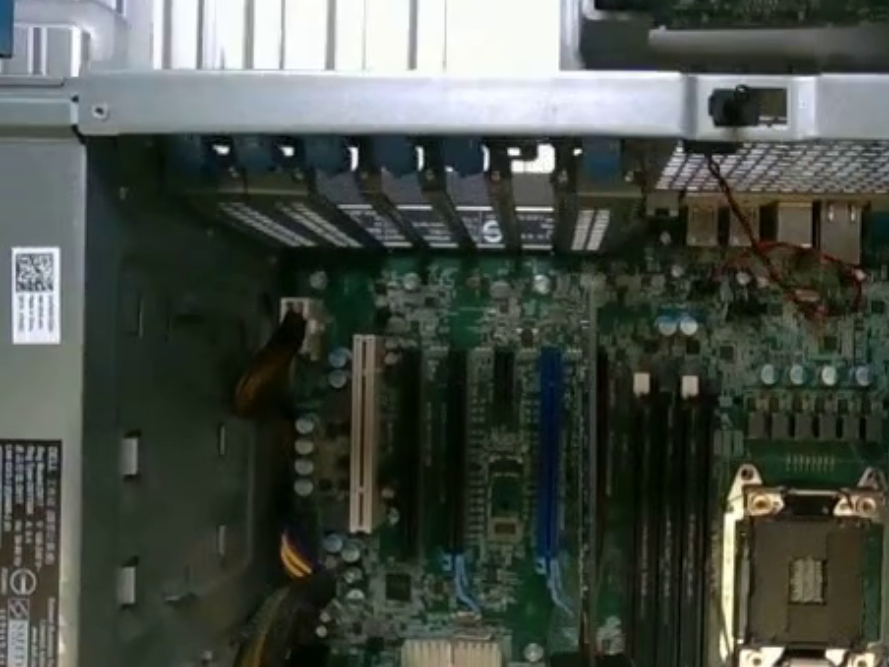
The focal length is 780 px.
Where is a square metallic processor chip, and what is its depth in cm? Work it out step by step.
Pixel: (803, 561)
Opposite edges: (804, 648), (810, 520)
Apparent span = √((810 − 804)² + (648 − 520)²) = 128 px
True span ≈ 5.7 cm
Depth = focal length × true span ÷ apparent span = 780 × 5.7 ÷ 128 = 34.7 cm
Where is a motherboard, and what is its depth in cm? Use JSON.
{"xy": [673, 453], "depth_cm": 34.4}
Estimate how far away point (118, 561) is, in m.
0.224
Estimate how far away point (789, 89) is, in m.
0.195
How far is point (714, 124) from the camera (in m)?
0.196
